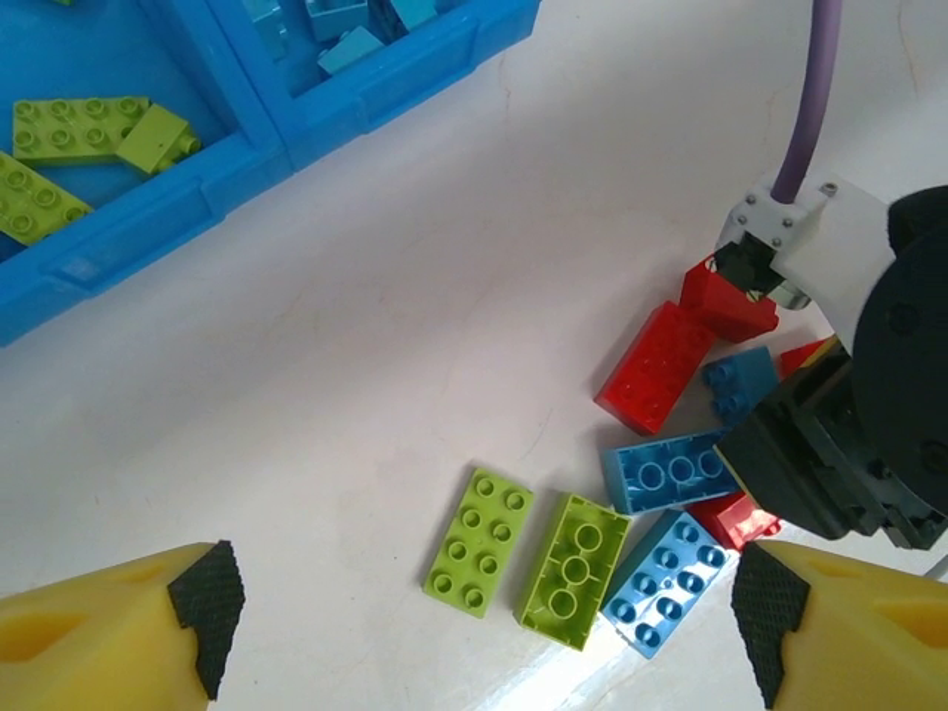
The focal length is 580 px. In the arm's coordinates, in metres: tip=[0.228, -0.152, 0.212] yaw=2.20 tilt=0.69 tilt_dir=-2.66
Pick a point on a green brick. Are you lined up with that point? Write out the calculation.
Green brick: at (471, 559)
Going straight down, the gripper lands at: (436, 519)
Error right in the picture ~ 0.016 m
Error up in the picture ~ -0.018 m
Picture right, in the arm's axes = (cos(yaw), sin(yaw)) = (cos(2.20), sin(2.20)) = (-0.589, 0.808)
Picture up, in the arm's axes = (-sin(yaw), cos(yaw)) = (-0.808, -0.589)
Move = error right * picture right + error up * picture up = 0.016 * (-0.589, 0.808) + (-0.018) * (-0.808, -0.589) = (0.005, 0.024) m
New position = tip + move = (0.228, -0.152) + (0.005, 0.024) = (0.233, -0.128) m
Distance to move = sqrt(0.005**2 + 0.024**2) = 0.025 m
Lined up (within 0.02 m)? 0.025 >= 0.02, so no
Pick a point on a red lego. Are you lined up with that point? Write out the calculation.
Red lego: at (643, 388)
Going straight down, the gripper lands at: (436, 519)
Error right in the picture ~ 0.103 m
Error up in the picture ~ 0.061 m
Picture right, in the arm's axes = (cos(yaw), sin(yaw)) = (cos(2.20), sin(2.20)) = (-0.589, 0.808)
Picture up, in the arm's axes = (-sin(yaw), cos(yaw)) = (-0.808, -0.589)
Move = error right * picture right + error up * picture up = 0.103 * (-0.589, 0.808) + 0.061 * (-0.808, -0.589) = (-0.110, 0.047) m
New position = tip + move = (0.228, -0.152) + (-0.110, 0.047) = (0.118, -0.105) m
Distance to move = sqrt((-0.110)**2 + 0.047**2) = 0.120 m
Lined up (within 0.02 m)? 0.120 >= 0.02, so no
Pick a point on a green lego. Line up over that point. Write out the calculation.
Green lego: at (61, 132)
Going straight down, the gripper lands at: (436, 519)
Error right in the picture ~ -0.187 m
Error up in the picture ~ 0.190 m
Picture right, in the arm's axes = (cos(yaw), sin(yaw)) = (cos(2.20), sin(2.20)) = (-0.589, 0.808)
Picture up, in the arm's axes = (-sin(yaw), cos(yaw)) = (-0.808, -0.589)
Move = error right * picture right + error up * picture up = -0.187 * (-0.589, 0.808) + 0.190 * (-0.808, -0.589) = (-0.043, -0.263) m
New position = tip + move = (0.228, -0.152) + (-0.043, -0.263) = (0.185, -0.415) m
Distance to move = sqrt((-0.043)**2 + (-0.263)**2) = 0.266 m
Lined up already (within 0.02 m)? 0.266 >= 0.02, so no
